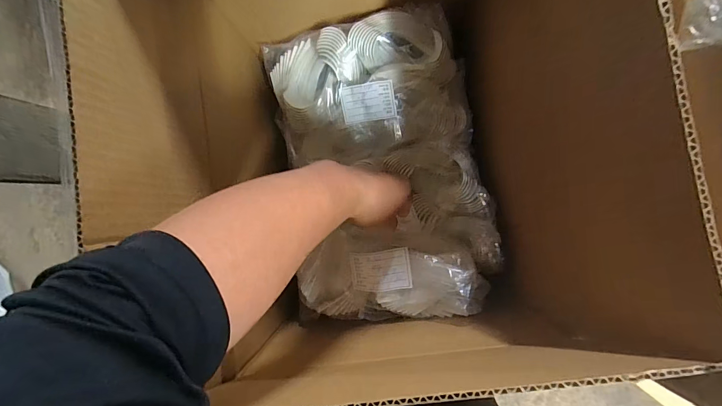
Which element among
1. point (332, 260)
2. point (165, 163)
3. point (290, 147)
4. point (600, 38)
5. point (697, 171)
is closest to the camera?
point (697, 171)

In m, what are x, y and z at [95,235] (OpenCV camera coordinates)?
(-0.159, 0.019, 0.214)

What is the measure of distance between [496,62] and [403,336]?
362 millimetres

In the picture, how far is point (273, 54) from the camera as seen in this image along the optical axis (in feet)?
1.828

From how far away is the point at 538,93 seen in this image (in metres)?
0.422

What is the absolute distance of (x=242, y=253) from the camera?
0.612ft

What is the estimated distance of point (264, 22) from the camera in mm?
520

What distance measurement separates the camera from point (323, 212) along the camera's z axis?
0.878 feet

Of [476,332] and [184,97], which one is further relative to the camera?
[476,332]

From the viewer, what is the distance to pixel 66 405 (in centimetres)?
11.0

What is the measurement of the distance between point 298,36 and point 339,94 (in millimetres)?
109

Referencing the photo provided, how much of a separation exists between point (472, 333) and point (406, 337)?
0.252ft

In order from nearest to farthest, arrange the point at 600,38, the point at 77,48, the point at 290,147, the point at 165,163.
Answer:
the point at 77,48, the point at 165,163, the point at 600,38, the point at 290,147

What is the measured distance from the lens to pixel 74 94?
21.0 centimetres

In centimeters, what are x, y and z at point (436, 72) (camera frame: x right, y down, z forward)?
(10.4, -18.0, 50.8)

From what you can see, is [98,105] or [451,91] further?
[451,91]

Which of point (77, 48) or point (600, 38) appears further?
point (600, 38)

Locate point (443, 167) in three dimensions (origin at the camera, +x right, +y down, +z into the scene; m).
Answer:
(0.120, -0.052, 0.532)

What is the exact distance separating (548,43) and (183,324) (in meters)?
0.429

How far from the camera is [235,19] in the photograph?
0.488m

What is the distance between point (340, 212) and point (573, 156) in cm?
26.6

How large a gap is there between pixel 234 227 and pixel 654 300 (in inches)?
13.33

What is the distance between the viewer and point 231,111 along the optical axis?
0.477 m
